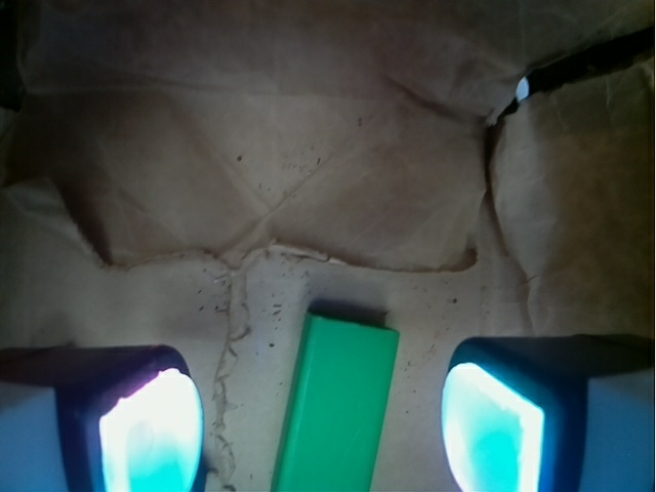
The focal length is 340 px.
Prompt: Is the spot at (598, 212) farther from the camera than the spot at (447, 112), or is it the other way around?
Response: The spot at (447, 112)

